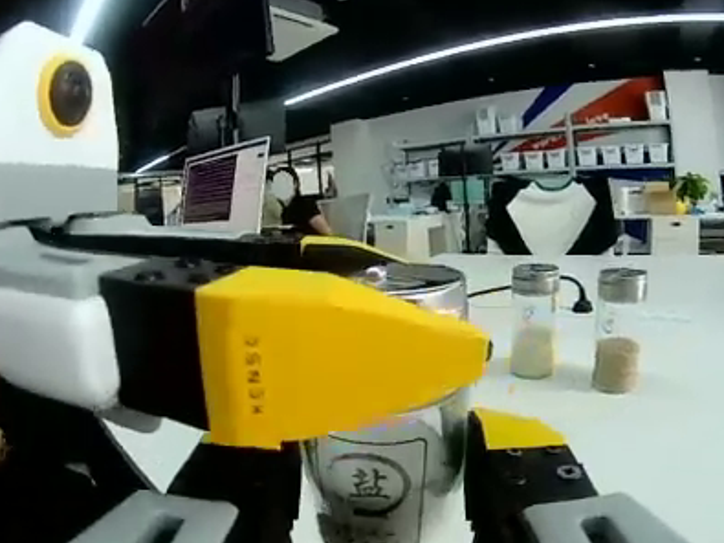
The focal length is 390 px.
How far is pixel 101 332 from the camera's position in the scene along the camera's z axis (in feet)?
0.175

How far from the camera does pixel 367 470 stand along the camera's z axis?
8.6 cm

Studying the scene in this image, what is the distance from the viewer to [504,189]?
131.2 centimetres

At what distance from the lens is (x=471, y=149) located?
12.505 ft

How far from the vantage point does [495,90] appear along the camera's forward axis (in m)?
5.122

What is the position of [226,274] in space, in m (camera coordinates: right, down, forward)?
(-0.023, 0.001, 0.063)

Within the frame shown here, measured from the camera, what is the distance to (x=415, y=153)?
5644 millimetres

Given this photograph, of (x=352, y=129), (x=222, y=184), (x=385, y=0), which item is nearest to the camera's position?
(x=222, y=184)

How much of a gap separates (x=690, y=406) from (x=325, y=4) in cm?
364.8

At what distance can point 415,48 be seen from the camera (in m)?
3.867

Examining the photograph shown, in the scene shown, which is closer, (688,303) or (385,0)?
(688,303)

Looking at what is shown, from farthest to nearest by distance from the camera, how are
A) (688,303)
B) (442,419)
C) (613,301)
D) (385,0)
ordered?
(385,0), (688,303), (613,301), (442,419)

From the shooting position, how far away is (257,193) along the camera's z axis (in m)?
0.771

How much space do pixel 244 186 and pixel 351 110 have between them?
5.579 meters

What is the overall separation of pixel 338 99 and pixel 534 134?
2.971m

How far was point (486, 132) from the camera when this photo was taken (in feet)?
16.243

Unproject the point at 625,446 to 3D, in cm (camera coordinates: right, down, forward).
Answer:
(20.9, 14.8, 23.5)

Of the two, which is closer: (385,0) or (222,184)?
(222,184)

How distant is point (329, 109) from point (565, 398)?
6105 mm

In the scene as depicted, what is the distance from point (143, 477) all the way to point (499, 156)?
5.468 meters

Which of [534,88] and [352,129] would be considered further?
[352,129]

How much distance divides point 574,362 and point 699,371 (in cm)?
16.1

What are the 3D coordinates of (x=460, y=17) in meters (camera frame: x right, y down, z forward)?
(0.974, -2.536, 3.168)
